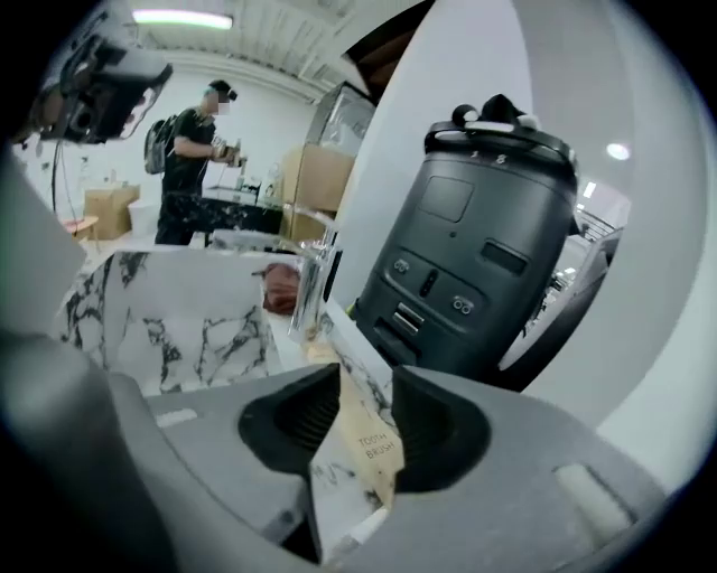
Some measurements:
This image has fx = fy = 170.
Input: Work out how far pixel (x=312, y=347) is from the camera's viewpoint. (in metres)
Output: 0.243 m
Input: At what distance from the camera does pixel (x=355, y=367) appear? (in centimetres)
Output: 21.9 cm
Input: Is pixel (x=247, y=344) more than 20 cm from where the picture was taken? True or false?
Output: true
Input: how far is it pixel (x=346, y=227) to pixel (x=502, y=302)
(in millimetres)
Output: 620 mm
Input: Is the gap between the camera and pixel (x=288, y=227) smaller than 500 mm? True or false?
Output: false
